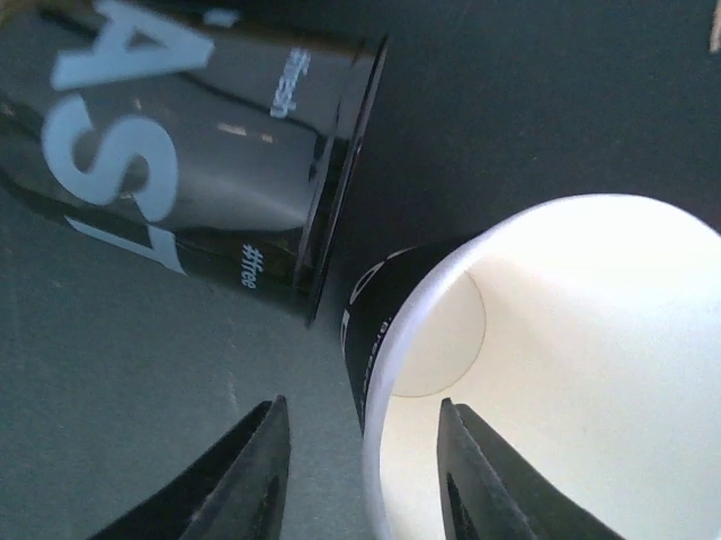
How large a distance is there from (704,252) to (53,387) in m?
0.20

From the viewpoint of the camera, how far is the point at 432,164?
0.612 ft

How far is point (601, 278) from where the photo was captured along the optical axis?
110 mm

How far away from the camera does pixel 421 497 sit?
0.11 metres

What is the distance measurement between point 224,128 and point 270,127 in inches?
0.40

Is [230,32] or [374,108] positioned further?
[374,108]

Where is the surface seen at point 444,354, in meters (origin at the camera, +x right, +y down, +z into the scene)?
(0.035, 0.034, 0.186)

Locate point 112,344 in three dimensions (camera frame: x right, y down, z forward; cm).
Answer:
(-9.5, 2.7, 16.6)

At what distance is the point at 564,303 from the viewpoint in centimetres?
13.0

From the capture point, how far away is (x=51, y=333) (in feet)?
0.53

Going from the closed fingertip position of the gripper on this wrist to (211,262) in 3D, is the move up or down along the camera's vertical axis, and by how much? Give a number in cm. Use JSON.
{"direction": "up", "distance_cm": 3.6}

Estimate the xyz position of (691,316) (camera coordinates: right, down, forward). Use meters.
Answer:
(0.072, 0.009, 0.095)

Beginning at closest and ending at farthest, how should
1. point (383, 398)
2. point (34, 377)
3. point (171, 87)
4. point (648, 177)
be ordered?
point (383, 398) → point (171, 87) → point (34, 377) → point (648, 177)

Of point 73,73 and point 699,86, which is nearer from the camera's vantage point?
point 73,73

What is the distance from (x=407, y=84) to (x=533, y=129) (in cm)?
6.0

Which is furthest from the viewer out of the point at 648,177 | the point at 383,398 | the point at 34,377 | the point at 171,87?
the point at 648,177

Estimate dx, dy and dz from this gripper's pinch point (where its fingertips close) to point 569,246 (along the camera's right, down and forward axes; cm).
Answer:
(5.0, -3.9, 1.1)

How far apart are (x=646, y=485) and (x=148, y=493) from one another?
0.17 metres

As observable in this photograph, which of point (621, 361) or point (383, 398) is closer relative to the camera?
point (383, 398)

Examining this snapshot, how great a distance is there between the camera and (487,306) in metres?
0.18

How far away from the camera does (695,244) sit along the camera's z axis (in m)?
0.08

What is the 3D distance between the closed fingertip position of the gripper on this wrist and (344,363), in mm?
89

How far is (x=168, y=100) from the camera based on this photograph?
0.10 meters

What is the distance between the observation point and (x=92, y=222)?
0.359 feet

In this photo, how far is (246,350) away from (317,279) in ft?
0.27

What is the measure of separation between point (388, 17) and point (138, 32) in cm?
11.1

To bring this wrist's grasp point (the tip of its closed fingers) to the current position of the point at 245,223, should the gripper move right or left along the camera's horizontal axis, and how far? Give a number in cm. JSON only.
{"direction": "left", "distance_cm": 2.7}
